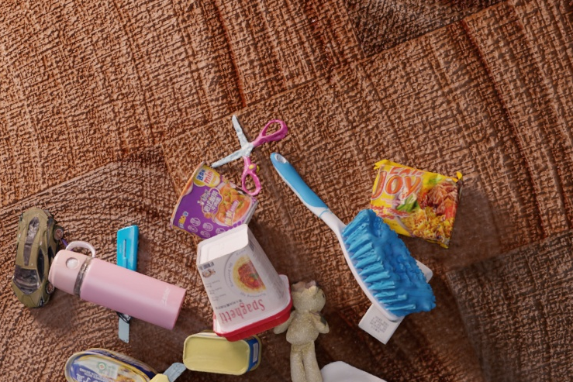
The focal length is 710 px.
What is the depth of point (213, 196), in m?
0.983
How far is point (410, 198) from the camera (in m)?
0.981
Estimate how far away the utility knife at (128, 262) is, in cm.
110.1
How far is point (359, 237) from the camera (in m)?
0.963
